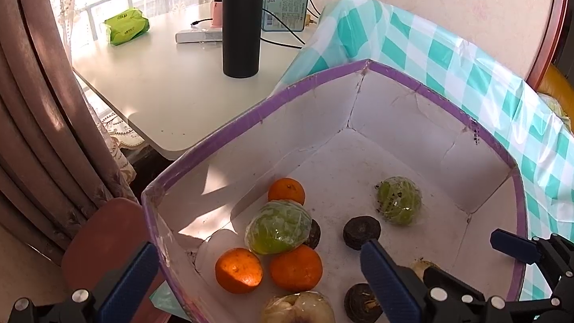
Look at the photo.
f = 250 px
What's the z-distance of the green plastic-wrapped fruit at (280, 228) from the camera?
19.9 cm.
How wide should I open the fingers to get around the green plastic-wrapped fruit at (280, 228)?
5.5 cm.
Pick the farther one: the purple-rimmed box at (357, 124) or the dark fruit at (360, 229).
The purple-rimmed box.
